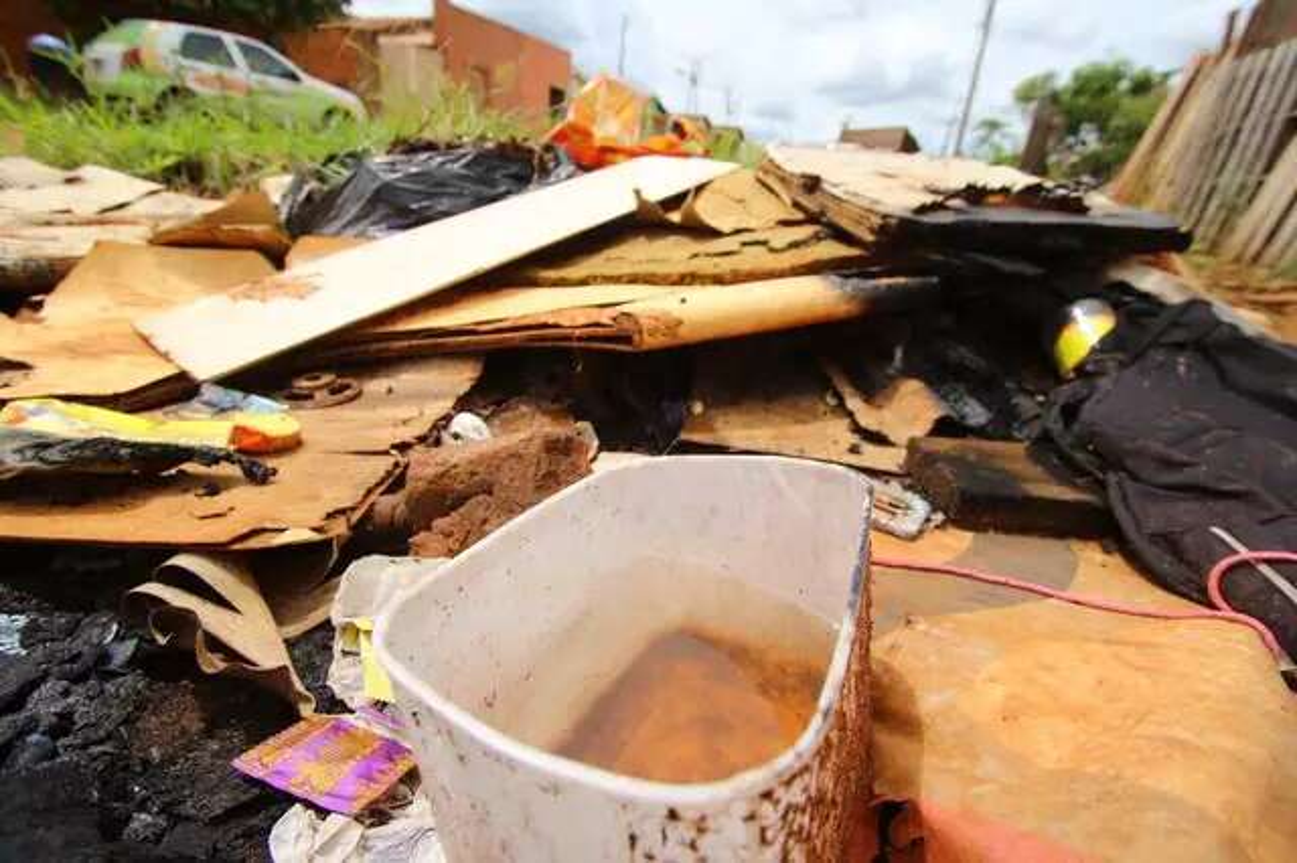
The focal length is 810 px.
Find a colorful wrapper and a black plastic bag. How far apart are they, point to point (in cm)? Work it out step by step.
Colorful wrapper: pixel (329, 762), depth ~ 39.4 cm
Black plastic bag: pixel (414, 187), depth ~ 93.4 cm
Gap in the image plane ~ 45.9 cm
Depth gap = 93.4 - 39.4 = 54.0 cm
Total distance = sqrt(gap in the image plane**2 + depth gap**2) = sqrt(45.9**2 + 54.0**2) = 70.9 cm
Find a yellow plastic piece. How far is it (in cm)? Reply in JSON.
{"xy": [371, 665], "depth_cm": 43.1}
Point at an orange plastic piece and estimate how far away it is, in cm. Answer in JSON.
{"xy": [621, 126], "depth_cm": 118.8}
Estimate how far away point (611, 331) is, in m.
0.644
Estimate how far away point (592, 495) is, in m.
0.390
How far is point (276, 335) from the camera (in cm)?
66.1
